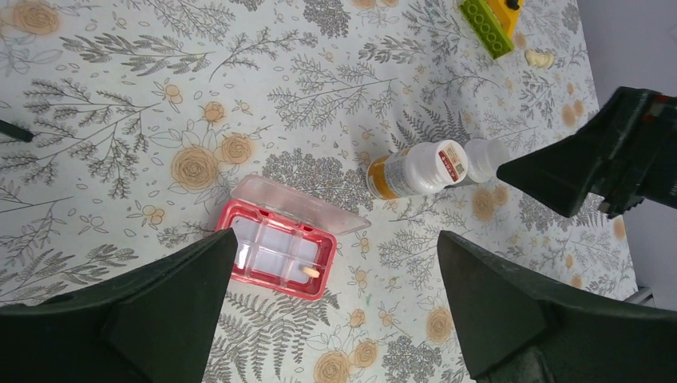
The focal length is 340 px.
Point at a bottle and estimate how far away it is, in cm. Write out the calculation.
Pixel: (414, 171)
Edge pixels: (414, 146), (420, 193)
Size in the image = sqrt((420 - 414)^2 + (193 - 146)^2) = 47 px
Actual size ≈ 4.5 cm
Depth = focal length * actual size / size in the image = 340 * 4.5 / 47 = 32.6 cm
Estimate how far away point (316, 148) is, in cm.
36.2
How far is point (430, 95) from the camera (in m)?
0.446
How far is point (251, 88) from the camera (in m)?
0.337
